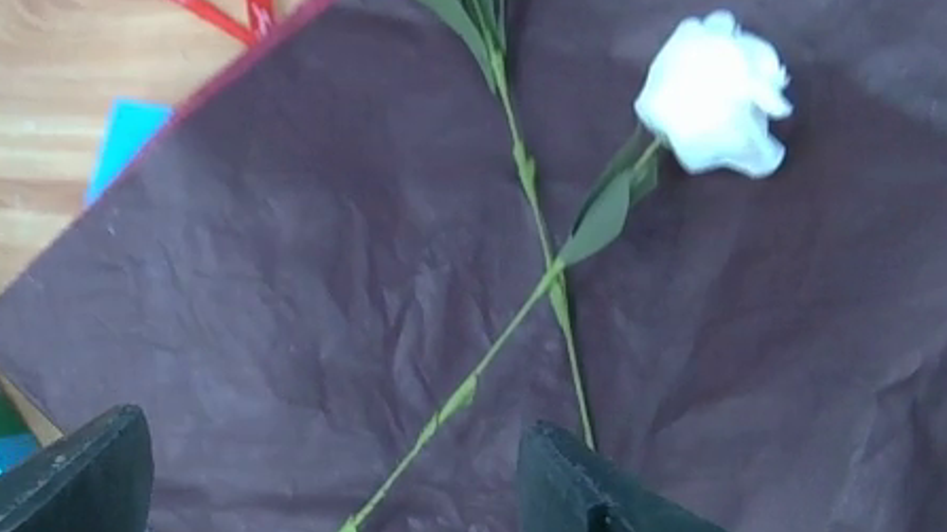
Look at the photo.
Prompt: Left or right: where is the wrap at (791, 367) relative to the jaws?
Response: Right

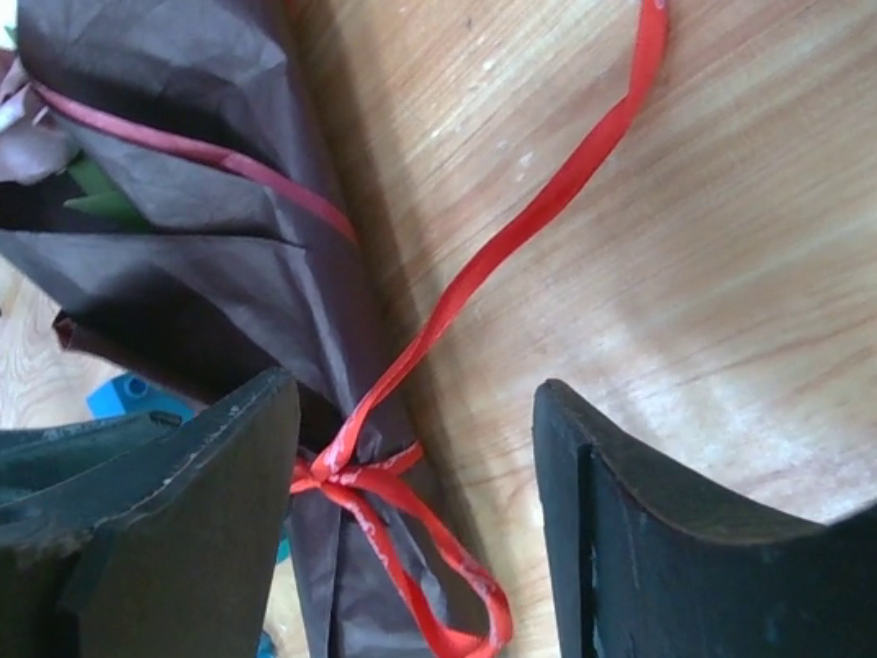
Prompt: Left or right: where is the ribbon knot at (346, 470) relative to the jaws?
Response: Left

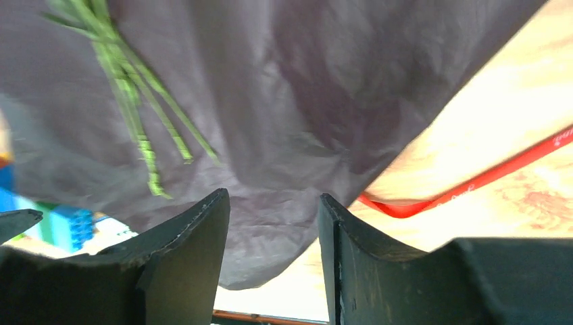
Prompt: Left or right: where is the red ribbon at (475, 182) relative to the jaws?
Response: Right

